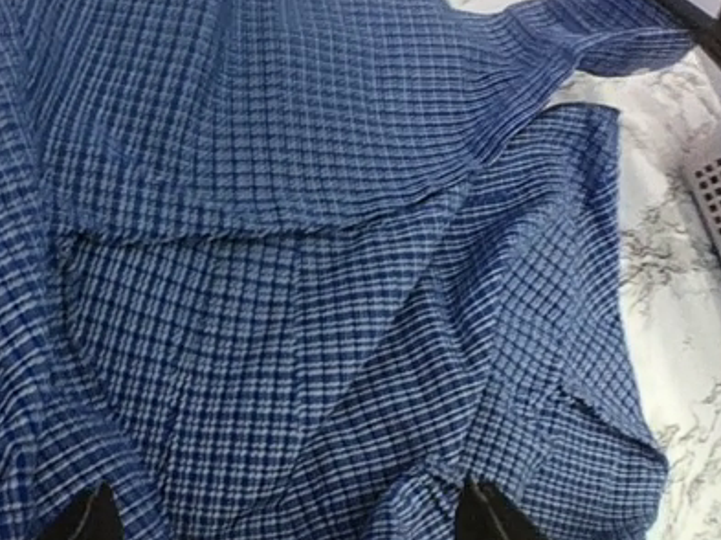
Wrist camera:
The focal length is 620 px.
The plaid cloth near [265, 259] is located 0.193 metres from the end effector's fingertips.
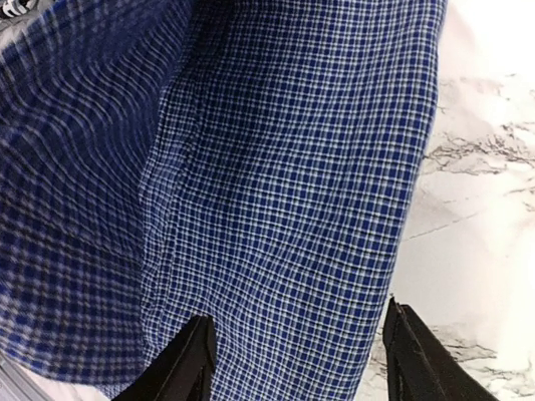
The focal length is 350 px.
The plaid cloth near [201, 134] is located 0.150 metres from the end effector's fingertips.
